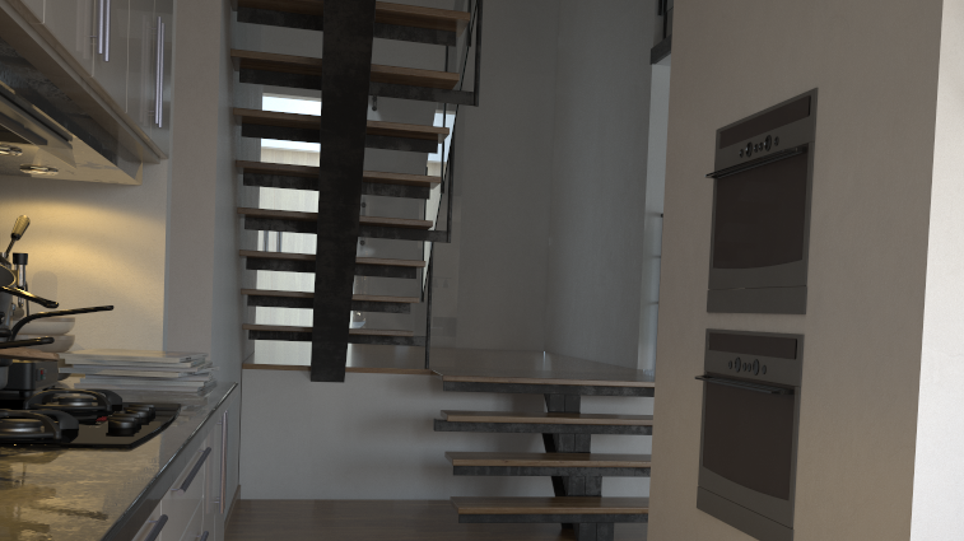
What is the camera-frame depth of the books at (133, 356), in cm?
260.1
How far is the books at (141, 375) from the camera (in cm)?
265.4
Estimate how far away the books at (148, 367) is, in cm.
262.5
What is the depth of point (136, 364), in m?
2.604
